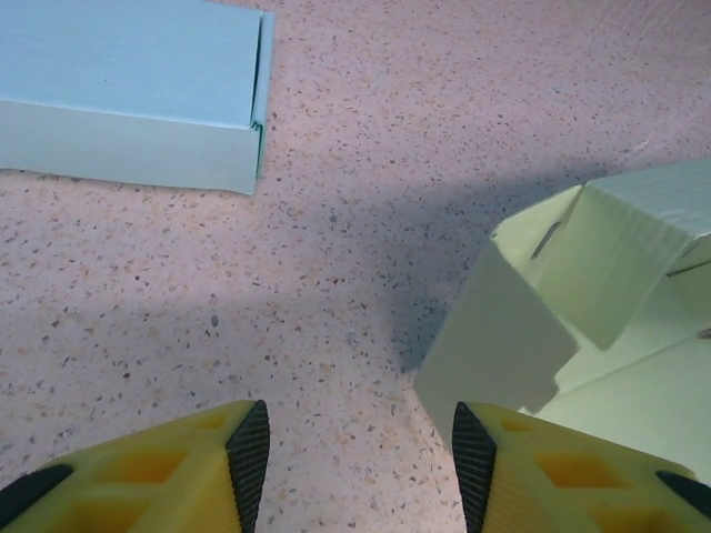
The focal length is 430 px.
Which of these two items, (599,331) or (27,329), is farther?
(27,329)

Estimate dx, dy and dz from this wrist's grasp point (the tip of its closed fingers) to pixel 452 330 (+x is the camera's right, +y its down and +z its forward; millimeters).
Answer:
(35, -10, 67)

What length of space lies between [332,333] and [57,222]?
141 mm

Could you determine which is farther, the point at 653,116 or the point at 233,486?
the point at 653,116

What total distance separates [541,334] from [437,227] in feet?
0.45

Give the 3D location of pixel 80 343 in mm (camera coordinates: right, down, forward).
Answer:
(-115, 32, 179)

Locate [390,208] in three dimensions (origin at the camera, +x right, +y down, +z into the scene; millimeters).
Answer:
(21, -34, 254)

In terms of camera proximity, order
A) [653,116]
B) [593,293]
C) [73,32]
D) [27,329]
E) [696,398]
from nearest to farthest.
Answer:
[593,293] < [27,329] < [73,32] < [696,398] < [653,116]

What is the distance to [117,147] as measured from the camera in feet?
0.67

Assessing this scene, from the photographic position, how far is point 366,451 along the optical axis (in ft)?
0.60

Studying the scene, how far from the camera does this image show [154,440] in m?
0.07

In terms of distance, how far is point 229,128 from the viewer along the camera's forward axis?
7.93 inches

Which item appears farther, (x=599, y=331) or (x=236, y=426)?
(x=599, y=331)

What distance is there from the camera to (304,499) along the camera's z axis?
16.8 centimetres

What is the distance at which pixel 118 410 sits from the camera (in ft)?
0.56

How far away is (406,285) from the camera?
0.23 meters

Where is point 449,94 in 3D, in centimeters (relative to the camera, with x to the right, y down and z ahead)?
(7.0, -12.8, 32.3)

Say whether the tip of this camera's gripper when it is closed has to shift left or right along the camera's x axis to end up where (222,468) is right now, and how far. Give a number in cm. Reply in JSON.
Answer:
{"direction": "left", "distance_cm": 2.2}

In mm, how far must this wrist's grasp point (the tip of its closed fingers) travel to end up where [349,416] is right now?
101

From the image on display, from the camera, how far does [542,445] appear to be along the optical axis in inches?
2.76

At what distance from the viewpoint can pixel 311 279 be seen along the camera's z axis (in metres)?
0.22

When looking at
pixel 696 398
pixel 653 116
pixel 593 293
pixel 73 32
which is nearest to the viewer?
pixel 593 293

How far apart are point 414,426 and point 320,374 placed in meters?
0.05

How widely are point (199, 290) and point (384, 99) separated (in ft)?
0.62

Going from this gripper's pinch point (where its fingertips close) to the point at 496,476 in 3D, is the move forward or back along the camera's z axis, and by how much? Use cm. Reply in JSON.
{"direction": "back", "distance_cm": 2.5}

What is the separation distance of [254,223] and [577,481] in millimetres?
190

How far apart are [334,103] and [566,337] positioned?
0.23m
